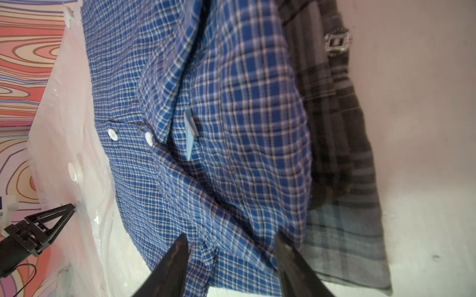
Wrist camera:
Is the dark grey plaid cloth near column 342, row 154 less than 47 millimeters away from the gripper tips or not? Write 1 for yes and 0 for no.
0

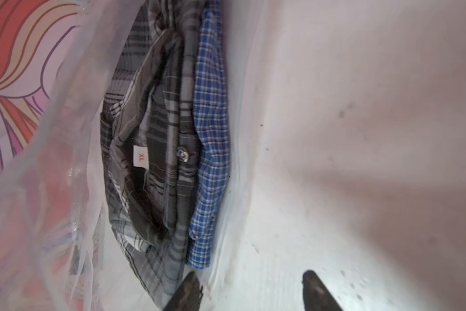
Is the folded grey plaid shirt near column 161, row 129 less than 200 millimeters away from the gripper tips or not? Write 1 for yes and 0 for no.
1

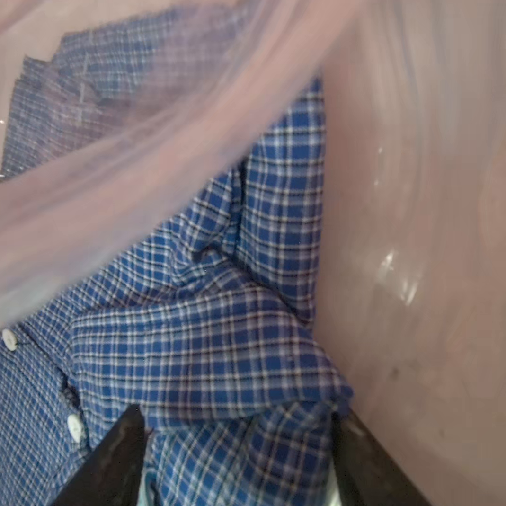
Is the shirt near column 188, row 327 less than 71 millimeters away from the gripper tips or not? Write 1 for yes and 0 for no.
1

